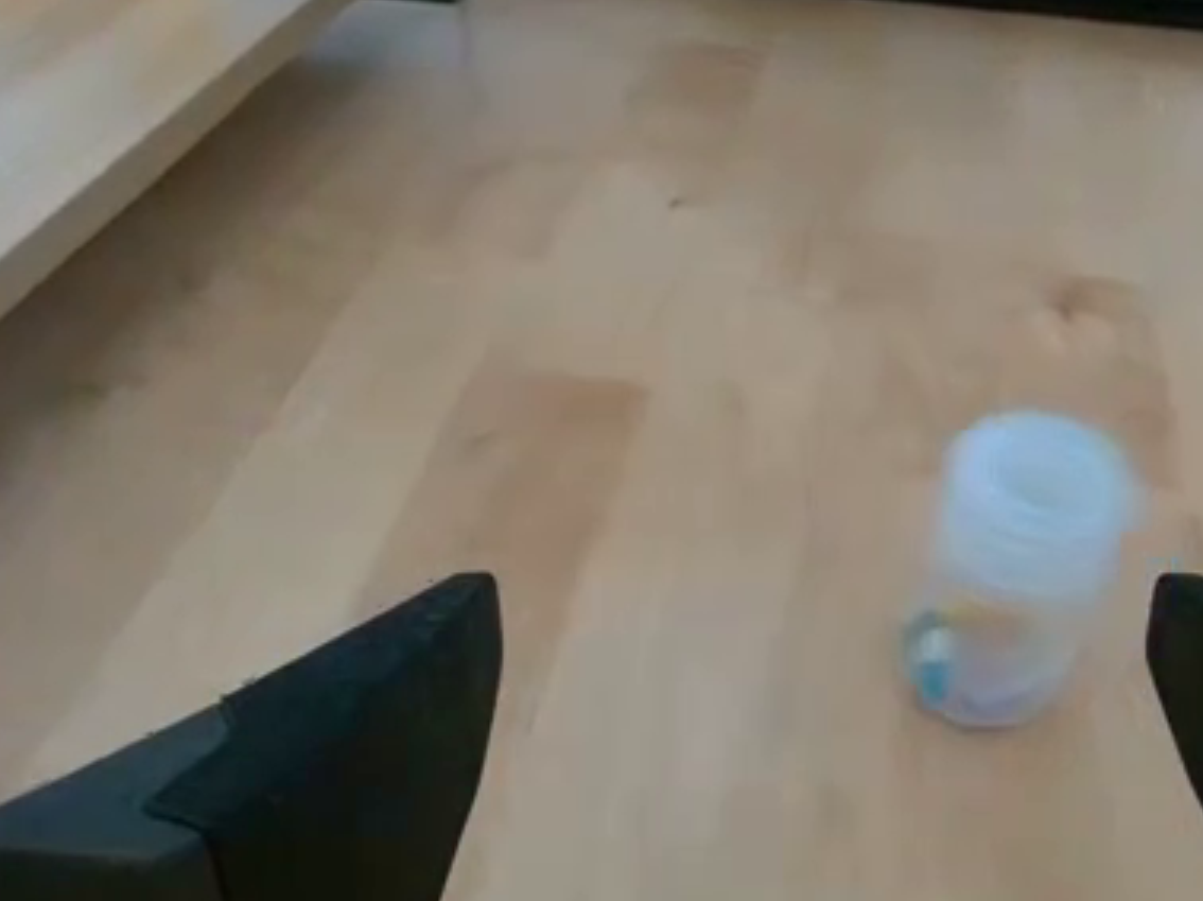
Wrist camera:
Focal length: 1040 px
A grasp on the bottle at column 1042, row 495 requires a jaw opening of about three centimetres.
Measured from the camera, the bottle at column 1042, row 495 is eighteen centimetres away.
